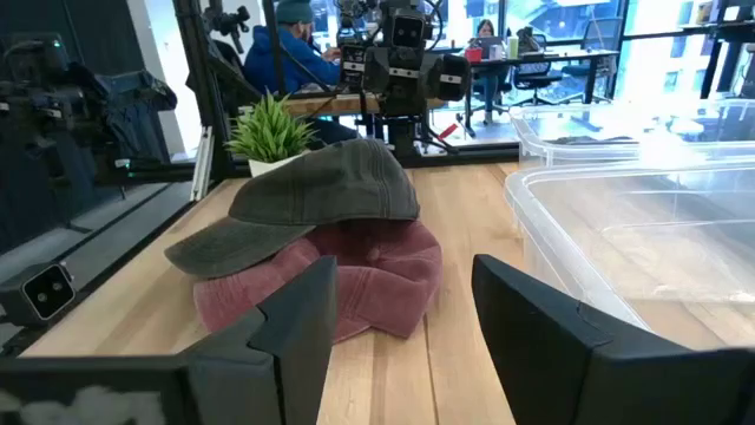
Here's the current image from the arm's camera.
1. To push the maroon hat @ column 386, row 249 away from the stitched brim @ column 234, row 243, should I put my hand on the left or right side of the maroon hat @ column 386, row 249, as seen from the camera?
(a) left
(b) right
(a) left
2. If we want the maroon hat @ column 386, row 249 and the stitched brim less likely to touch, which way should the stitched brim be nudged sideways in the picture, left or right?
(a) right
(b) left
(b) left
